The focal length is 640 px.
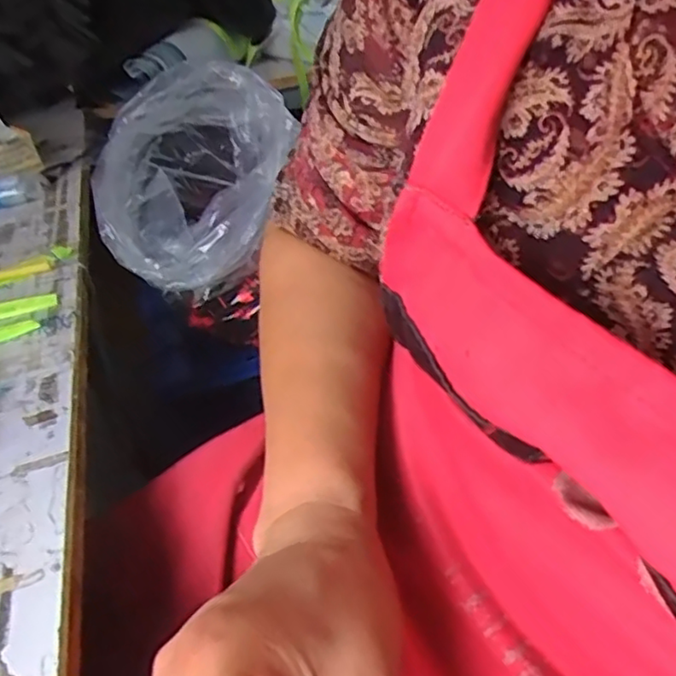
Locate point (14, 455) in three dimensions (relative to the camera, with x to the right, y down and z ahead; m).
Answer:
(-0.232, 0.084, 0.462)

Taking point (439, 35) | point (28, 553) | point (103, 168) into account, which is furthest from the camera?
point (103, 168)

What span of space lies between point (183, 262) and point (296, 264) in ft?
1.12

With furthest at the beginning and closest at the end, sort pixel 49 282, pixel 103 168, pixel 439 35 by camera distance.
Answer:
pixel 103 168
pixel 49 282
pixel 439 35

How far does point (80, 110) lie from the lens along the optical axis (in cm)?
119.8

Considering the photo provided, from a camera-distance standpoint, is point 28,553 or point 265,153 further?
point 265,153

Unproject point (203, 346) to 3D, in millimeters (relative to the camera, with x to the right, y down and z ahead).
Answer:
(-183, 12, 875)

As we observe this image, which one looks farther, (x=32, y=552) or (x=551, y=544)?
(x=32, y=552)

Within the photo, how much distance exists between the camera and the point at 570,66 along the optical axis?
18.9 cm

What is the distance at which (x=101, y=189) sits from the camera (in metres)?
0.72

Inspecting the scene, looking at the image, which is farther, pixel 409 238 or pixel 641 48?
pixel 409 238

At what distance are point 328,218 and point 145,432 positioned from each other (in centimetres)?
45.4

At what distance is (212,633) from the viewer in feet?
0.61

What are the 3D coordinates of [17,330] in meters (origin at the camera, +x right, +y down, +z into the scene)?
(-0.291, -0.007, 0.583)

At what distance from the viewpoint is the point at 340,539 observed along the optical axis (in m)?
0.23

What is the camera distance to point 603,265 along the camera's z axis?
0.628ft

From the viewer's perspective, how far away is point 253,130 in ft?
2.19

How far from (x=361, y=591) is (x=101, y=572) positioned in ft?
1.03

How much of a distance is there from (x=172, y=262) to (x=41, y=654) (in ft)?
1.43

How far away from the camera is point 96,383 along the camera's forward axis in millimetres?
656

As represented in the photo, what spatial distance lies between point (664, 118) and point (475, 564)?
0.17 metres

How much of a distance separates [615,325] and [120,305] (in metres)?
0.77

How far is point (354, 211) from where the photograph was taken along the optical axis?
1.064 ft
